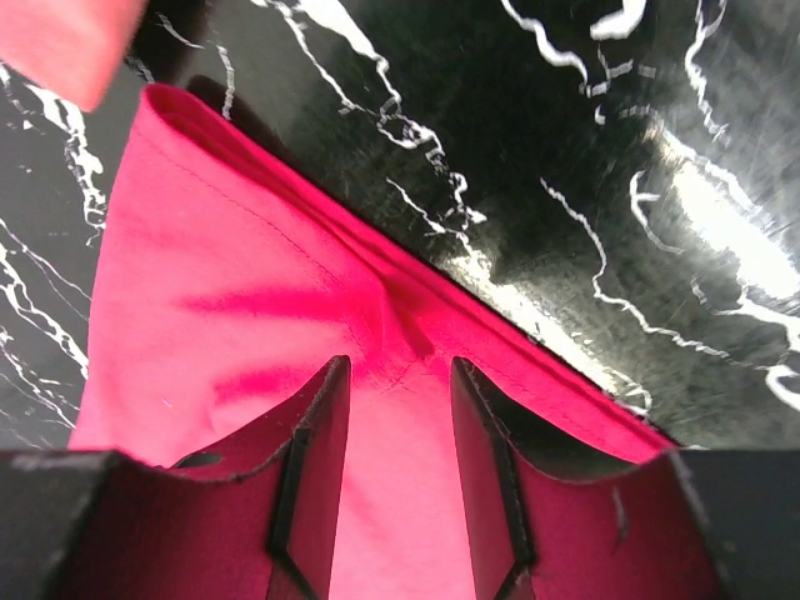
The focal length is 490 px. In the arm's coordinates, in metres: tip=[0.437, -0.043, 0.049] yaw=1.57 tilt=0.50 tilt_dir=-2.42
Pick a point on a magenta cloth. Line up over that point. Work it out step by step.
Magenta cloth: pixel (240, 278)
Where the gripper would land: (430, 318)
Error right in the picture ≈ -0.075 m
Error up in the picture ≈ 0.008 m
Picture right, in the arm's axes = (cos(yaw), sin(yaw)) = (cos(1.57), sin(1.57)) = (0.001, 1.000)
Picture up, in the arm's axes = (-sin(yaw), cos(yaw)) = (-1.000, 0.001)
Move = error right × picture right + error up × picture up = -0.075 × (0.001, 1.000) + 0.008 × (-1.000, 0.001) = (-0.008, -0.075) m
Target = tip + move = (0.437, -0.043) + (-0.008, -0.075) = (0.429, -0.118) m
Distance to move = √((-0.008)² + (-0.075)²) = 0.075 m
Lined up already (within 0.02 m)? 0.075 ≥ 0.02, so no
